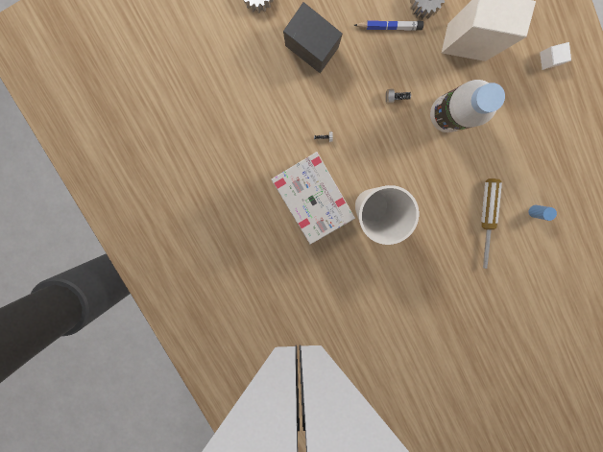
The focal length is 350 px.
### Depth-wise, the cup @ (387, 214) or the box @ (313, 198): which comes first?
the box

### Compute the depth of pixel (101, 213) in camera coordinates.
512 millimetres

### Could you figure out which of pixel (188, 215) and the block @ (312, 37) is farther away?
pixel (188, 215)

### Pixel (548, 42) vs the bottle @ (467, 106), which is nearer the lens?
the bottle @ (467, 106)

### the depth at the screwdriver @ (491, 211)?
488 millimetres

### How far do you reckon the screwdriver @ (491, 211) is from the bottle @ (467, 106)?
164 millimetres

